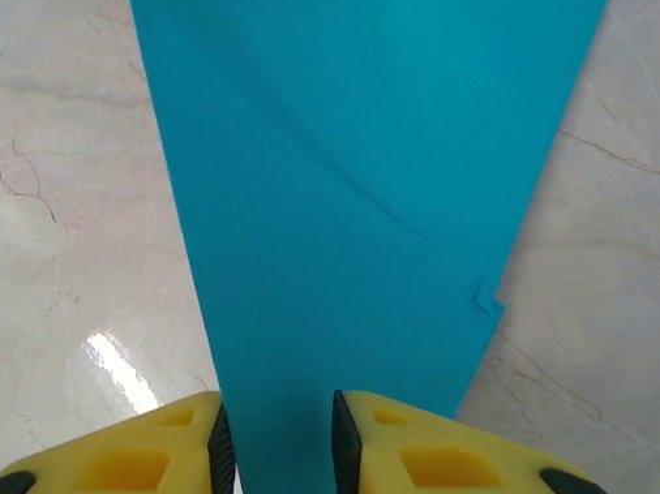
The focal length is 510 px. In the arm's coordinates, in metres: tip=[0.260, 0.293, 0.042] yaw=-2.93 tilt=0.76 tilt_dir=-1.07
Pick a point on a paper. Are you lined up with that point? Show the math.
Paper: pixel (386, 171)
Going straight down, the gripper lands at: (305, 409)
Error right in the image ≈ 0.021 m
Error up in the image ≈ 0.055 m
Image right, in the arm's axes = (cos(yaw), sin(yaw)) = (cos(-2.93), sin(-2.93)) = (-0.978, -0.210)
Image up, in the arm's axes = (-sin(yaw), cos(yaw)) = (0.210, -0.978)
Move = error right × image right + error up × image up = 0.021 × (-0.978, -0.210) + 0.055 × (0.210, -0.978) = (-0.009, -0.058) m
Goal = tip + move = (0.260, 0.293) + (-0.009, -0.058) = (0.251, 0.235) m
Length of the move = √((-0.009)² + (-0.058)²) = 0.059 m
Lined up (within 0.02 m)? 0.059 ≥ 0.02, so no
